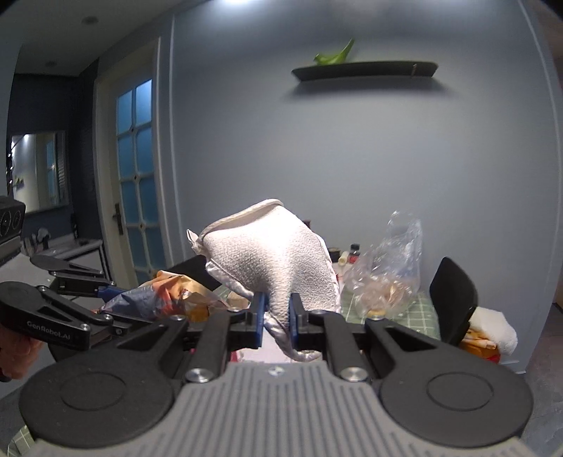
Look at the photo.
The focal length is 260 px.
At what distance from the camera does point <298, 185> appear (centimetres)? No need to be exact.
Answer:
116 cm
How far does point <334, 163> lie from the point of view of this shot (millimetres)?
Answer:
1077 mm
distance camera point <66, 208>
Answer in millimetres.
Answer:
1889 mm
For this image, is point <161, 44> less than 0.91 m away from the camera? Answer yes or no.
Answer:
no
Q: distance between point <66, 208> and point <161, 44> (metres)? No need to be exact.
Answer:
1.71 m
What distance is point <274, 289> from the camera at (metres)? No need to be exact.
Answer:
0.14 m
